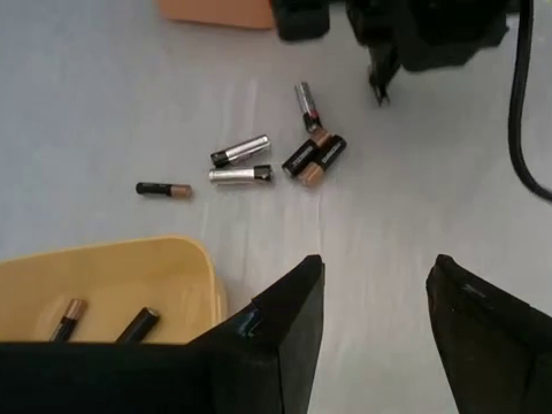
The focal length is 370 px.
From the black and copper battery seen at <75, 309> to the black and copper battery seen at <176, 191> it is 10.9 cm.
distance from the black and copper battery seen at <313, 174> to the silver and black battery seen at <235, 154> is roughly 6.8 cm
